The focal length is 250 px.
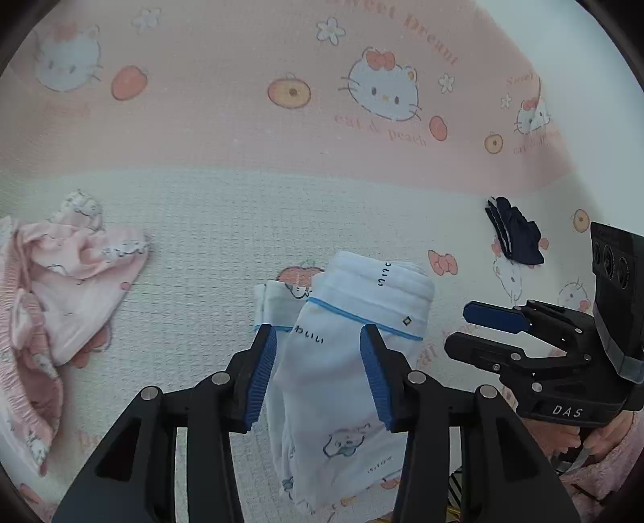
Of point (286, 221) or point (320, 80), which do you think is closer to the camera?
point (286, 221)

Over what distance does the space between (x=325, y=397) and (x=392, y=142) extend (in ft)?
1.370

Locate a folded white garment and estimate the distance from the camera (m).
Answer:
(346, 342), 0.135 m

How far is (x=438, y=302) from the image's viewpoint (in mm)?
259

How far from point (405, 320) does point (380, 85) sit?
446mm

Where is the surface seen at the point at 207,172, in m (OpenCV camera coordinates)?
(-0.121, -0.103, 0.238)

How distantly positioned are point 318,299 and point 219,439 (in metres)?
0.099

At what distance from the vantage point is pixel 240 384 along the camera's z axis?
0.077 m

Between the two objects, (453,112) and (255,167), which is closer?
(255,167)

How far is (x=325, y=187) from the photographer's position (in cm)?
28.4

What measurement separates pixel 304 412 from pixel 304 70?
1.455 ft

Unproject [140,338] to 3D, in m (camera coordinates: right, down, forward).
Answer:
(-0.135, 0.054, 0.147)

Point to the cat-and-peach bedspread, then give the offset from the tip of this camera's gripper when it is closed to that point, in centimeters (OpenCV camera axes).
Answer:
[201,225], offset (-10.7, -7.2, 7.8)

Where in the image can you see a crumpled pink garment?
[69,290]

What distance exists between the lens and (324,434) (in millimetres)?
125

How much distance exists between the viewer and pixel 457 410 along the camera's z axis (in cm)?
6.1

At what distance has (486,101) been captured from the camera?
1.425ft

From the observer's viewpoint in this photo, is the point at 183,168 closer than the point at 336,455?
No

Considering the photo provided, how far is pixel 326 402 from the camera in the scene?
130 millimetres

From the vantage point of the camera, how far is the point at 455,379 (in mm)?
219
